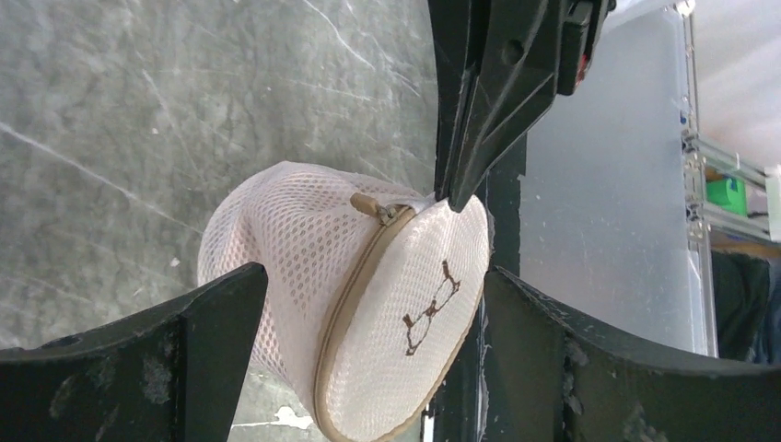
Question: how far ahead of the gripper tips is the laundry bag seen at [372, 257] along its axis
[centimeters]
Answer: 1.8

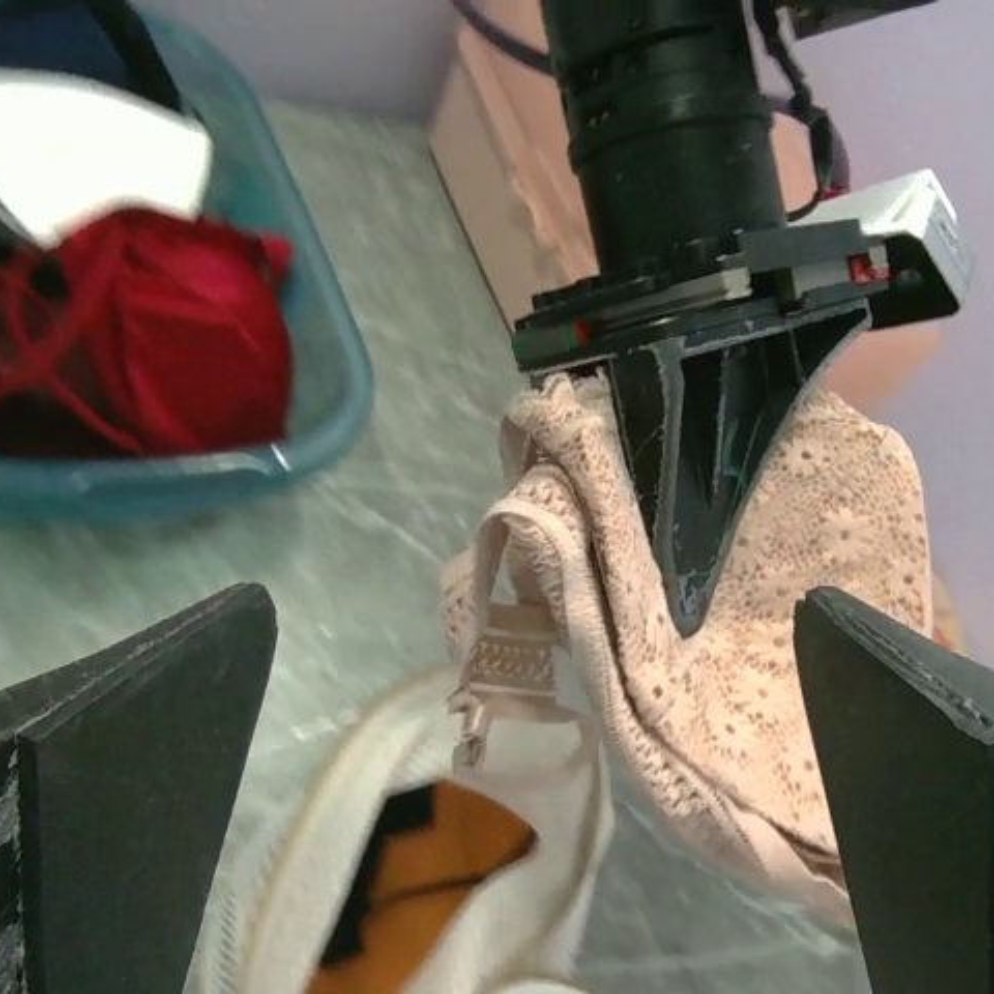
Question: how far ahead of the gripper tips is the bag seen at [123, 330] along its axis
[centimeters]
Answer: 25.0

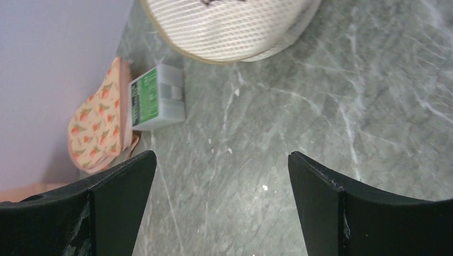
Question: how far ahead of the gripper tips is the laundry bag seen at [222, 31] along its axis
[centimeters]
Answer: 11.4

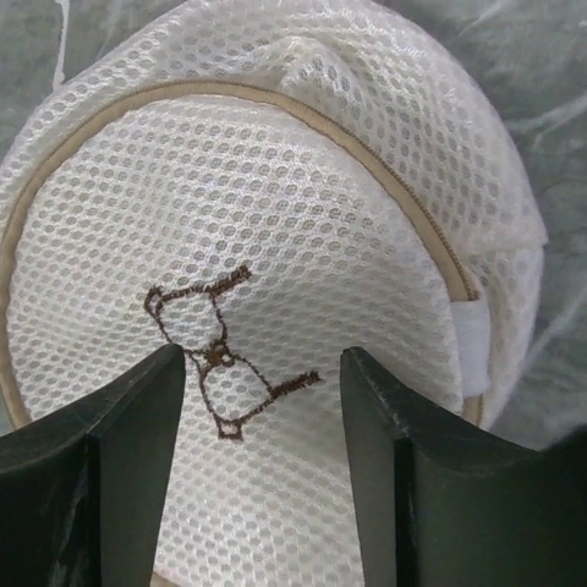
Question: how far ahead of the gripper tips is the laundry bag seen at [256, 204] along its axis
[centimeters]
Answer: 3.1

